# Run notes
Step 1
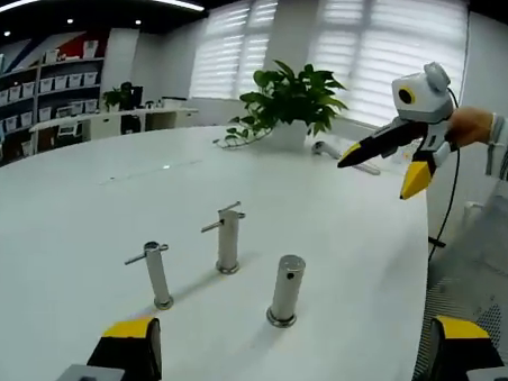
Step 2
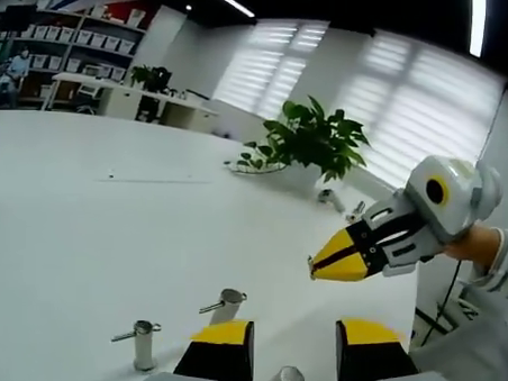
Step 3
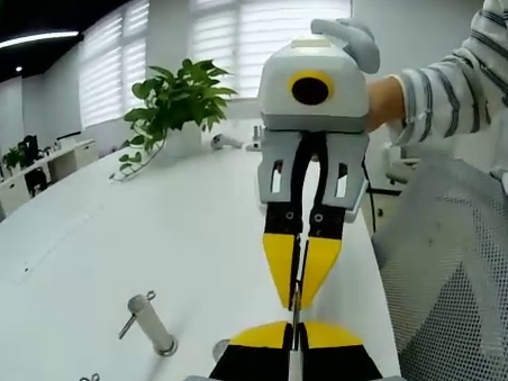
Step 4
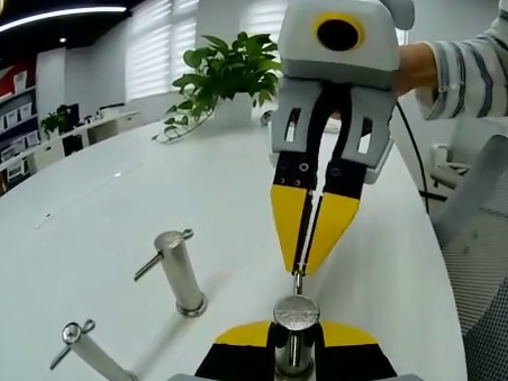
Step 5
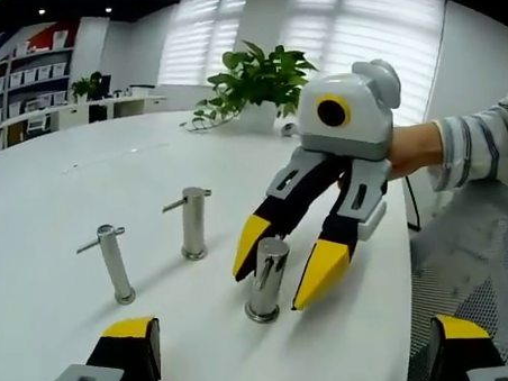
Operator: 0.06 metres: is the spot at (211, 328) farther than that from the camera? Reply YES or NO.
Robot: YES
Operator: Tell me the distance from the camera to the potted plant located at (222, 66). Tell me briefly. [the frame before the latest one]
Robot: Around 0.71 metres.
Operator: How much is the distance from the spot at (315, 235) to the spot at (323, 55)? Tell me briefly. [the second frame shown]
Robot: Straight line: 3.02 metres.
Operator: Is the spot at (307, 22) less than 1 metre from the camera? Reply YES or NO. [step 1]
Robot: NO
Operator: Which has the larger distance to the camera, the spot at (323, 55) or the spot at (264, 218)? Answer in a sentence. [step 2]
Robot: I think the spot at (323, 55).
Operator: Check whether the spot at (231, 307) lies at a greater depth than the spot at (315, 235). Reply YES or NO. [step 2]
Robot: NO
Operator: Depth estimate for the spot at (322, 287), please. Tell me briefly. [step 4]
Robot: About 0.18 metres.
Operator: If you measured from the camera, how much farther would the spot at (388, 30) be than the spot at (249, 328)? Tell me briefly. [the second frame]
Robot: 2.07 metres more distance.
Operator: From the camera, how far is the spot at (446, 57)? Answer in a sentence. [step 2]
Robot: The depth is 1.71 metres.
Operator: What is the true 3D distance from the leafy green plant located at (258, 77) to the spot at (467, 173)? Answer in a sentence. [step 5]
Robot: They're about 0.74 metres apart.
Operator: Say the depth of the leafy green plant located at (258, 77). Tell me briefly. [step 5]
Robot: Roughly 0.78 metres from the viewpoint.
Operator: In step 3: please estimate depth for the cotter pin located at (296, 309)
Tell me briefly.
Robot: Approximately 0.13 metres.
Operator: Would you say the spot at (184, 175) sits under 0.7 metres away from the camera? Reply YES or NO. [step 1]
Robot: YES
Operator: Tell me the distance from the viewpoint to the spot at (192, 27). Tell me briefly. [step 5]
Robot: Looks like 3.16 metres.
